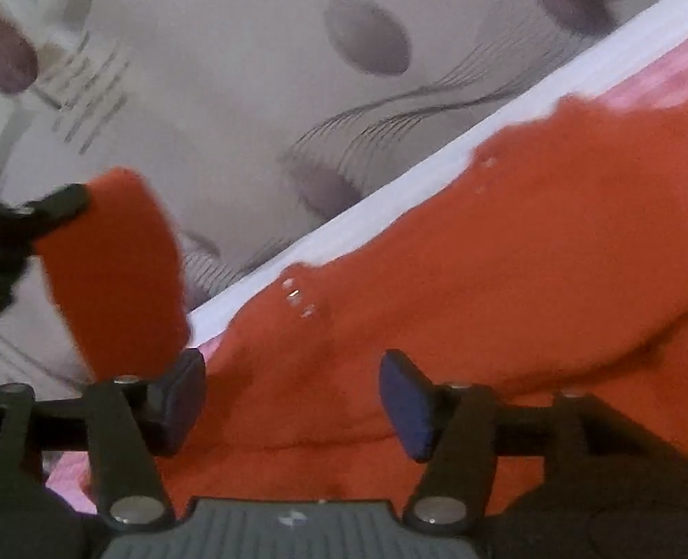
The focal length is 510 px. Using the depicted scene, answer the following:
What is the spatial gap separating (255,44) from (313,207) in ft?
0.522

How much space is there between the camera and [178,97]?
1.330 ft

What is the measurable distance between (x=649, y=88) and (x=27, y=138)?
579 mm

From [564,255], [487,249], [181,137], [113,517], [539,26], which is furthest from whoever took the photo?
[181,137]

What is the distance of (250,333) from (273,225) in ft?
0.413

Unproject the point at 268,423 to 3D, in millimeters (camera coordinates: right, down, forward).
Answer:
(-43, 86, 296)

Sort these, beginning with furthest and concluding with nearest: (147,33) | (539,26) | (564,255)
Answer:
1. (147,33)
2. (539,26)
3. (564,255)

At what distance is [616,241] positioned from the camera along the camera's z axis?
0.563ft

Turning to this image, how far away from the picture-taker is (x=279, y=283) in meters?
0.425

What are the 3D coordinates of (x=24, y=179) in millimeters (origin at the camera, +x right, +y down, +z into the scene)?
(-380, -115, 520)

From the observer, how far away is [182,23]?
14.04 inches

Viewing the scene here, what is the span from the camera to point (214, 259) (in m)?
0.539

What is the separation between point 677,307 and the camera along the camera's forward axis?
137mm

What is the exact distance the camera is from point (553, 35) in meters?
0.309

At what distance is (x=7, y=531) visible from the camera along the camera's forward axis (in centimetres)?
4.5

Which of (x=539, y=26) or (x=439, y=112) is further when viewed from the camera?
(x=439, y=112)

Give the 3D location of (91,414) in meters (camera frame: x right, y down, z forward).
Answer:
(-0.042, 0.024, 0.078)

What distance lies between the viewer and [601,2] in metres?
0.280

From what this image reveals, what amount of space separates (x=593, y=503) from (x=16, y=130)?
1.979 feet

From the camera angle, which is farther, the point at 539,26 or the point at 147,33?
the point at 147,33

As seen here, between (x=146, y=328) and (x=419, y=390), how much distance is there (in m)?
0.161

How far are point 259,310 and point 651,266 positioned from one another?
316 mm

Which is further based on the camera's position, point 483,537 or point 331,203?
point 331,203
